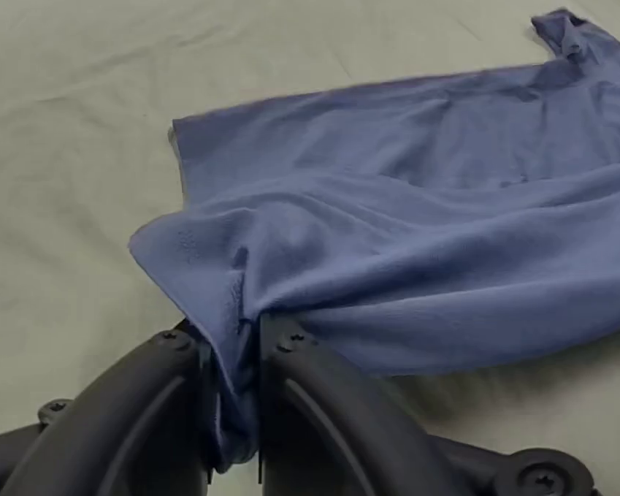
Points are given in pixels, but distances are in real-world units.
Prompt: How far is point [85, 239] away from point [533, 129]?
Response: 41.3 centimetres

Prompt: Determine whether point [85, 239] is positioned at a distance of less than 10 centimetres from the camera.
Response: no

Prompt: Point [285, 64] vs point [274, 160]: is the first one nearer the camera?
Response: no

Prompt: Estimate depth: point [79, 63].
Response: 42.6 centimetres

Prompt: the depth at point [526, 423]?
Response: 23.6 centimetres

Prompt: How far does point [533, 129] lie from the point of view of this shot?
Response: 36.4 centimetres

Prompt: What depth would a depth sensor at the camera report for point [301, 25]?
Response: 49.0 centimetres

